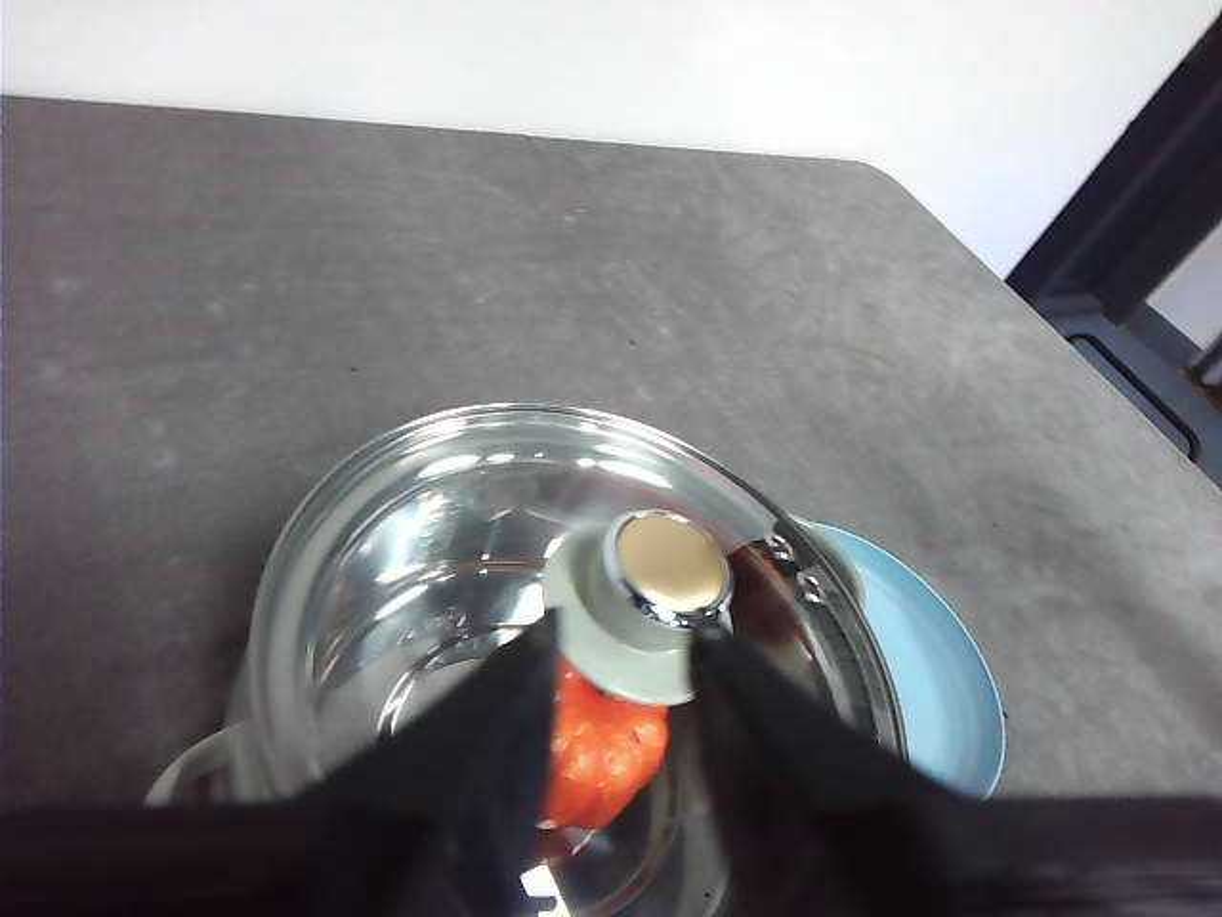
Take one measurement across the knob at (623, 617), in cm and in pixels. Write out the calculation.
True span ~ 6.0 cm
Opposite edges: (593, 681), (675, 513)
Span in the image = sqrt((675 - 593)**2 + (681 - 513)**2) = 187 px
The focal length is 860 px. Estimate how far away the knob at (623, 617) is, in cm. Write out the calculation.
Distance from the camera = focal length * true span / span in the image = 860 * 6.0 / 187 = 27.6 cm
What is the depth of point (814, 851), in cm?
7.5
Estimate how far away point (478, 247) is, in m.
0.68
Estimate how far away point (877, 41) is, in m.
0.95
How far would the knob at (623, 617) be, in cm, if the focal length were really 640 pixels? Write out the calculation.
Distance from the camera = focal length * true span / span in the image = 640 * 6.0 / 187 = 20.5 cm
